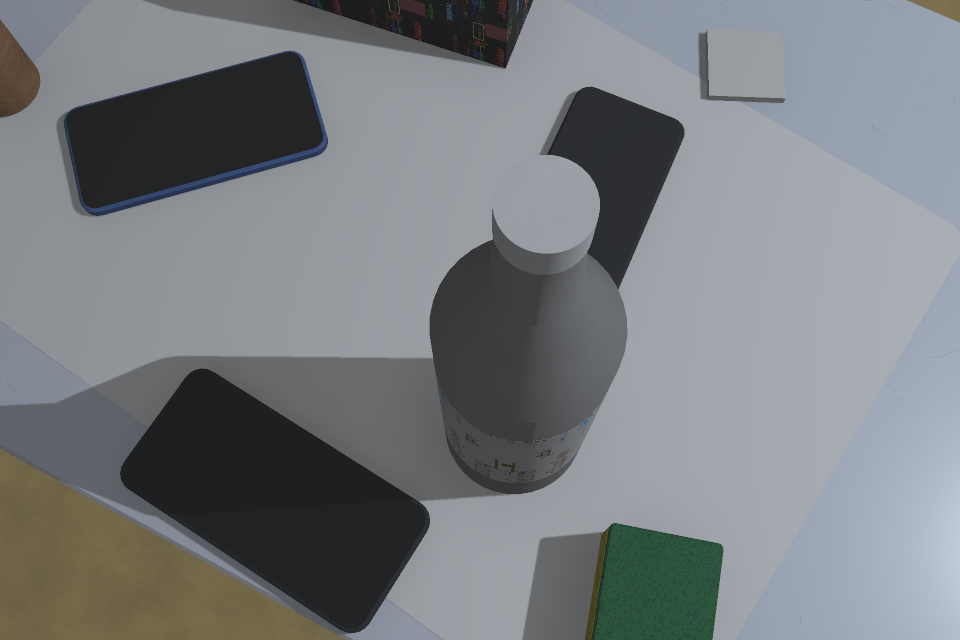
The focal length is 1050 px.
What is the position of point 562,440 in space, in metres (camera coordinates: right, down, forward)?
(0.035, 0.051, 0.440)

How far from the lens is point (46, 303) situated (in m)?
0.60

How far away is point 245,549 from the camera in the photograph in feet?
1.80

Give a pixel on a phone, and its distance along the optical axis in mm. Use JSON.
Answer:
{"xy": [194, 132], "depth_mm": 624}

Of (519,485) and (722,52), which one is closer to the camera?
(519,485)

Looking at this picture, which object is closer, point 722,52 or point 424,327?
point 424,327

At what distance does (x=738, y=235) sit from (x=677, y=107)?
8.9 cm

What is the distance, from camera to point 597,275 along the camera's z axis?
378 mm

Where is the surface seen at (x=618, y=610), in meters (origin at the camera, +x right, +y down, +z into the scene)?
(0.067, 0.141, 0.509)

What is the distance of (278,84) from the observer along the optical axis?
24.93 inches

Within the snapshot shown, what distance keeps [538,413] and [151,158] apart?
343 mm

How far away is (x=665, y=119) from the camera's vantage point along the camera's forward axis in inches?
24.64

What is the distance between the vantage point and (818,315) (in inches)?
23.52

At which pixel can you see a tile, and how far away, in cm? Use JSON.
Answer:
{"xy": [745, 66], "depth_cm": 64.0}

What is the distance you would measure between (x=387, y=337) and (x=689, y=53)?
259 mm

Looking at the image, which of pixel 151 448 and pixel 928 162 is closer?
pixel 151 448

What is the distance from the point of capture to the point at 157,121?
24.64 inches

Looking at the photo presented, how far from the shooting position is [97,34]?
2.143ft

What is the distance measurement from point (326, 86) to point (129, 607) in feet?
3.47
